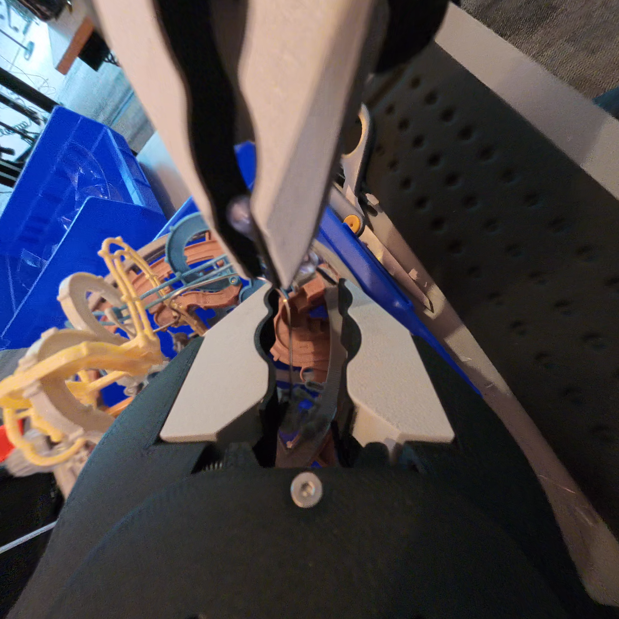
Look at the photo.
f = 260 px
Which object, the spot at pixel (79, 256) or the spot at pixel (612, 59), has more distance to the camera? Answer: The spot at pixel (612, 59).
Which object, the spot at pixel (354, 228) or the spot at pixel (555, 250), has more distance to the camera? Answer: The spot at pixel (354, 228).
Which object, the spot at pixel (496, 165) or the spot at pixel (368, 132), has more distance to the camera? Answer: The spot at pixel (368, 132).
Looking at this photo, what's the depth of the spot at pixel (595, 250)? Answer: 14.5 cm.
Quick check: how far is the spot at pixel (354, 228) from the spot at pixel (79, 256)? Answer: 32.9 cm.
